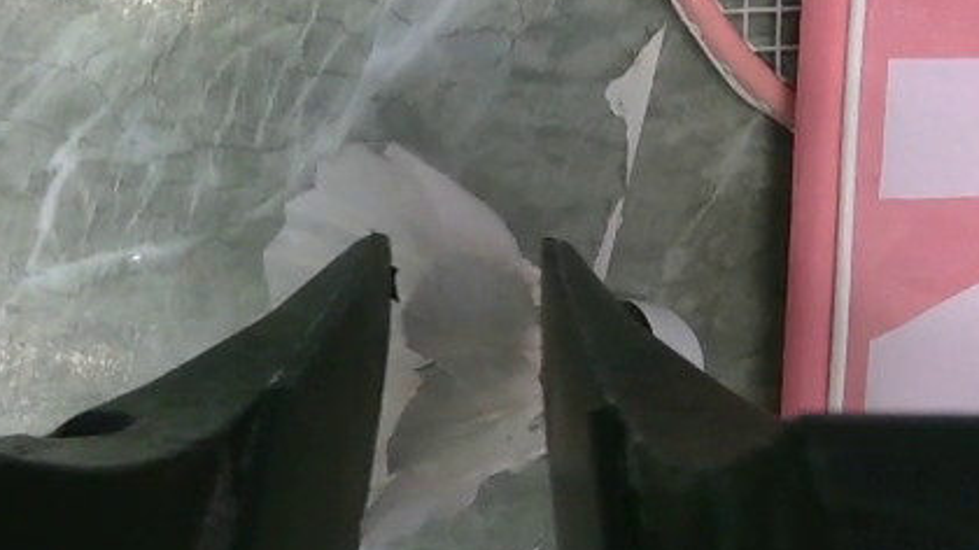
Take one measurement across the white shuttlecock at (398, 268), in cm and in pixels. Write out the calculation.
Actual size ≈ 7.3 cm
Edges: (352, 148), (482, 482)
Size in pixels = √((482 − 352)² + (482 − 148)²) = 358 px
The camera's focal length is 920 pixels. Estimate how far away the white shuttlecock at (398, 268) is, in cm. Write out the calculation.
Distance from the camera = focal length × actual size / size in pixels = 920 × 7.3 / 358 = 18.8 cm
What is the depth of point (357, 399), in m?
0.116
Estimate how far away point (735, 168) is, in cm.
20.1
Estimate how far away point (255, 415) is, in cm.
7.8
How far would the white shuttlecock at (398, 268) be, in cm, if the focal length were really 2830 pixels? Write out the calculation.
Distance from the camera = focal length × actual size / size in pixels = 2830 × 7.3 / 358 = 57.7 cm
